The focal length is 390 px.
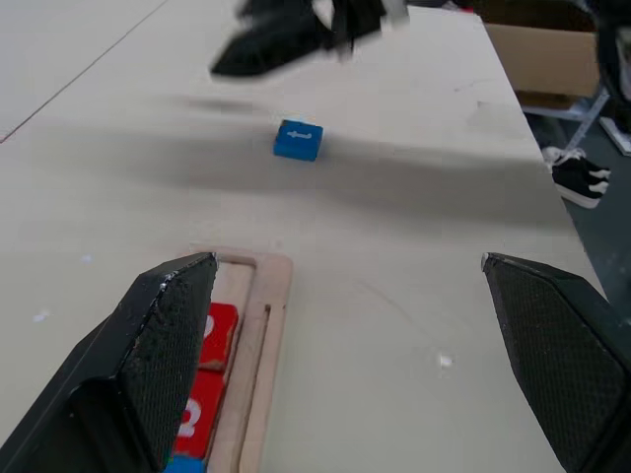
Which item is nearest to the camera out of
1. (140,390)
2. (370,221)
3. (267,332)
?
(140,390)

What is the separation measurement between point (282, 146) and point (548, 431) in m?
0.218

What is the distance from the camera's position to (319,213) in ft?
0.742

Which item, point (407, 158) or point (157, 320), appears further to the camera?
point (407, 158)

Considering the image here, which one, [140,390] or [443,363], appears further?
[443,363]

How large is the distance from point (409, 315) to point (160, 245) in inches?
5.11

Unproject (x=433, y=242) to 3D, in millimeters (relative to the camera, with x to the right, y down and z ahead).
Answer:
(66, 2, 219)

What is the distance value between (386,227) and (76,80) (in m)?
0.274

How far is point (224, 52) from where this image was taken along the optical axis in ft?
0.758

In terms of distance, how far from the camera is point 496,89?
0.366 meters

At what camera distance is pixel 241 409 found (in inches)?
5.86

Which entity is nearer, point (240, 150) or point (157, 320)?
point (157, 320)

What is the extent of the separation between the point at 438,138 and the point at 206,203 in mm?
182

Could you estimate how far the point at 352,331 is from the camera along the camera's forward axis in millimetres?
176

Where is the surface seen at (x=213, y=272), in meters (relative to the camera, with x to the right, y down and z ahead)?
(-0.026, 0.009, 0.101)

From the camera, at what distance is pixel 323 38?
0.699 feet

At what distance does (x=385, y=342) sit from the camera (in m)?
0.174

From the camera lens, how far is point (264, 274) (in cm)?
19.0

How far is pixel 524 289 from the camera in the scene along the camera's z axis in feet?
0.273

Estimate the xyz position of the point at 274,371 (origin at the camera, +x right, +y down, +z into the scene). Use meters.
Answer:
(-0.017, 0.054, 0.158)

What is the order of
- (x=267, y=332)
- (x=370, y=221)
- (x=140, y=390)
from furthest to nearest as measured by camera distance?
(x=370, y=221)
(x=267, y=332)
(x=140, y=390)

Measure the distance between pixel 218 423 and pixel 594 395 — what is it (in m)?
0.126

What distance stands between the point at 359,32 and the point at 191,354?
189 mm
